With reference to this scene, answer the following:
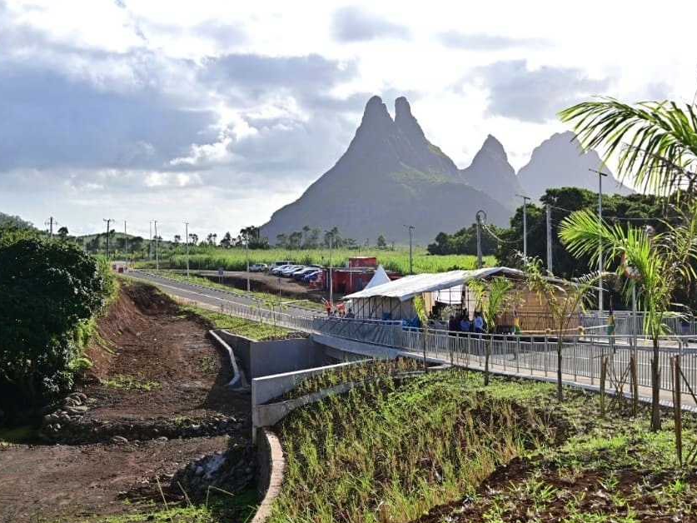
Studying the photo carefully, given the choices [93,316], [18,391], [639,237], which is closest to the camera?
[639,237]

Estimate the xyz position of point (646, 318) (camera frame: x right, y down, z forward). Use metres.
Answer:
(4.00, 0.77, 11.58)

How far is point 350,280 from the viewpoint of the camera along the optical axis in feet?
237

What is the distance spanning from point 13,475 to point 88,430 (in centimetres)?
619

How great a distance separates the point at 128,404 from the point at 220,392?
435cm

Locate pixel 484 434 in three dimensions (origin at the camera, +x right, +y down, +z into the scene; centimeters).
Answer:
(214, 272, 1363)

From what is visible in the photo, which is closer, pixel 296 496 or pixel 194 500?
pixel 296 496

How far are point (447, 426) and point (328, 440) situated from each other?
333 cm

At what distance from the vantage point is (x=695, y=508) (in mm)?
7153

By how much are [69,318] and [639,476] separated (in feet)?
89.9

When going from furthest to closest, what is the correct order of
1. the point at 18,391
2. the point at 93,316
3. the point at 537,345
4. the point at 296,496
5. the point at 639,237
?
the point at 93,316 > the point at 18,391 > the point at 537,345 > the point at 296,496 > the point at 639,237

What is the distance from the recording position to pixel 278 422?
2259cm

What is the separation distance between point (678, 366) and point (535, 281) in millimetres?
8176

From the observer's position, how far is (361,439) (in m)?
17.0

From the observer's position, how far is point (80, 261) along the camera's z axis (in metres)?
33.9

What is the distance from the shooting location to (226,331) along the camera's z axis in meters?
47.1

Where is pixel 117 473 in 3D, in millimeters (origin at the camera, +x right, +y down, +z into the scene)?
(-5499, 5061, 20930)

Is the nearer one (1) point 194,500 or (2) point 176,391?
(1) point 194,500

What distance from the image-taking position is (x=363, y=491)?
39.5 feet

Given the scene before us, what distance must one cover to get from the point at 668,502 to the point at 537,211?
52080 mm

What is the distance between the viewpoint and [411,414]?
695 inches

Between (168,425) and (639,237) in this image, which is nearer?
(639,237)

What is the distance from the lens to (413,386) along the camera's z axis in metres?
20.8
